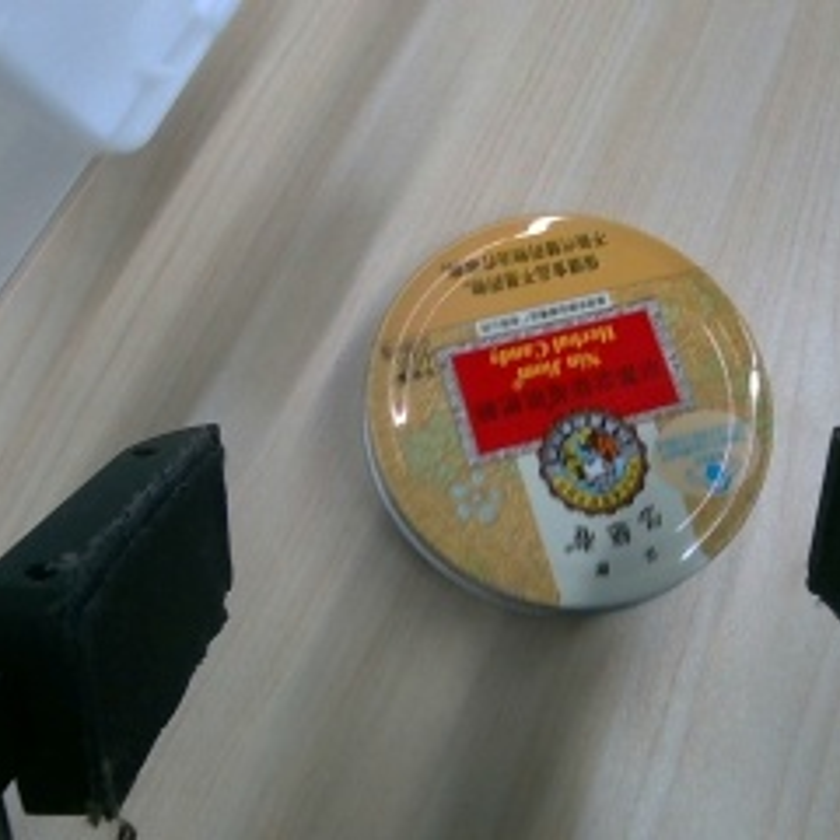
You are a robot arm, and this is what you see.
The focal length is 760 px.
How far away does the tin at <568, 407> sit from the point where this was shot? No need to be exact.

Around 0.13 m

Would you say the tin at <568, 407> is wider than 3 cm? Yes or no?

Yes

